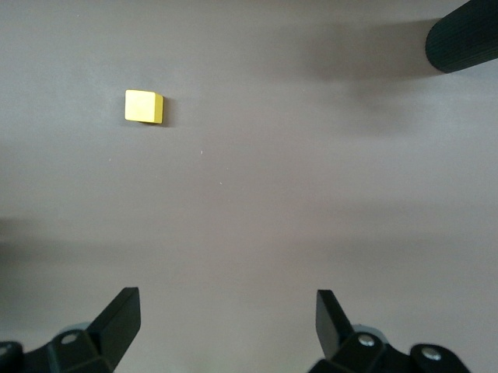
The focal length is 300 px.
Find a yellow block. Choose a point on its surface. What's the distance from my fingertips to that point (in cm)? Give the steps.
Where the fingertips would meet: pixel (231, 297), depth ≈ 16.4 cm
Yellow block: pixel (142, 104), depth ≈ 49.6 cm
Forward = object depth − fingertip depth = 49.6 − 16.4 = 33.2 cm
Right of the fingertips ≈ -16.8 cm
Down from the fingertips ≈ -19.8 cm
Total distance = √(forward² + right² + down²) = √(33.2² + (-16.8)² + (-19.8)²) = 42.1 cm
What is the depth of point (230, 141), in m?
0.561
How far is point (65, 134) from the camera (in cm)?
55.6
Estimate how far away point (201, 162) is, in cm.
56.7
